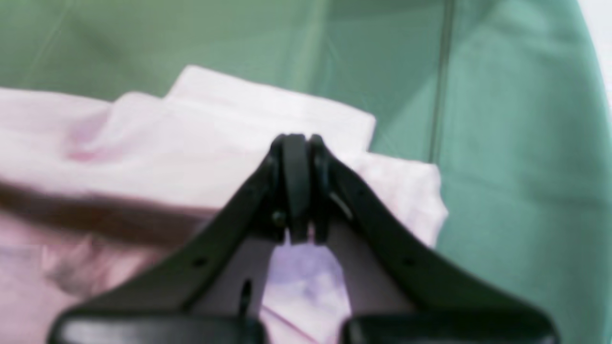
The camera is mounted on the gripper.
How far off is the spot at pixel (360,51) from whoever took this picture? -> 26 centimeters
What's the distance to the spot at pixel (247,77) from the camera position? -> 25 centimeters
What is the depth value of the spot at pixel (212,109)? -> 23 centimeters
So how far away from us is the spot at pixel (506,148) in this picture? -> 23 centimeters
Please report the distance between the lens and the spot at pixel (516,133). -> 24 centimeters
